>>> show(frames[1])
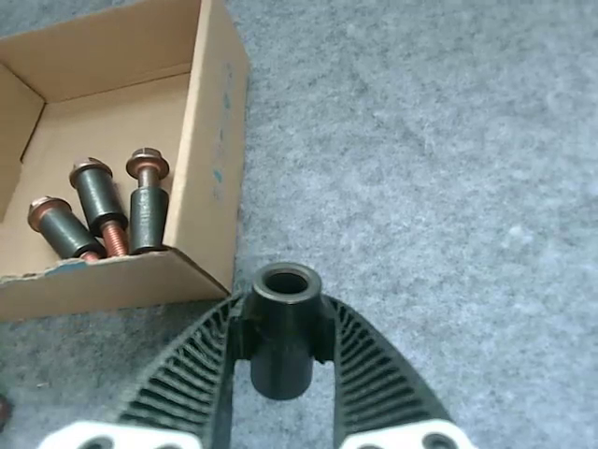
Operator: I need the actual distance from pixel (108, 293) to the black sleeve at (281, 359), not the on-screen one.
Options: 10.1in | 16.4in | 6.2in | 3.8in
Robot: 3.8in
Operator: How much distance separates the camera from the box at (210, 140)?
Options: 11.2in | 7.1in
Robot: 7.1in
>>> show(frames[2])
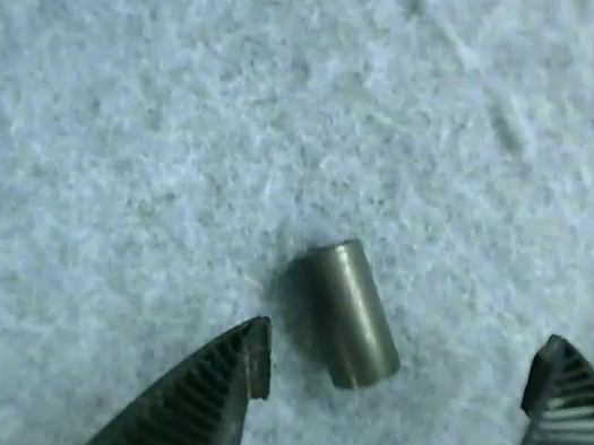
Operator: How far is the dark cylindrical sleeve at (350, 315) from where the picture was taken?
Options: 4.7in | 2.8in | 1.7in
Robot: 4.7in
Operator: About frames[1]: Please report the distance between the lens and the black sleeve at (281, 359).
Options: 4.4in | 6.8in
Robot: 4.4in
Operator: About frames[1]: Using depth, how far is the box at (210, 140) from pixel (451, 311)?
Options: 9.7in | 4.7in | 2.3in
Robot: 4.7in
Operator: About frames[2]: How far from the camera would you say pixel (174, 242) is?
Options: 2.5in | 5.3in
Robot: 5.3in
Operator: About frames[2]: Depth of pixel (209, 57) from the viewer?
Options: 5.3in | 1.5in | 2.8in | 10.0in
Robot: 5.3in
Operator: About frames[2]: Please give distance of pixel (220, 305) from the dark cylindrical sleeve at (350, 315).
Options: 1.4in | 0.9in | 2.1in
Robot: 1.4in
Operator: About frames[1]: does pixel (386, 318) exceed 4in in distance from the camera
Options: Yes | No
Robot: Yes
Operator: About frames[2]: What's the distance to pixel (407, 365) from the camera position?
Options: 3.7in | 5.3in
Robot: 5.3in
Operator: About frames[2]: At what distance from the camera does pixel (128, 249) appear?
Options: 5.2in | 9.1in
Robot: 5.2in
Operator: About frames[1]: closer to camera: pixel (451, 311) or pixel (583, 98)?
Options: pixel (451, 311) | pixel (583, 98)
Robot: pixel (451, 311)
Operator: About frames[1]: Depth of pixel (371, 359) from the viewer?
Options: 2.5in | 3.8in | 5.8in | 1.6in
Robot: 3.8in
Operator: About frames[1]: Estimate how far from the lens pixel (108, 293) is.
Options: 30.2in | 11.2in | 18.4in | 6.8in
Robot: 6.8in
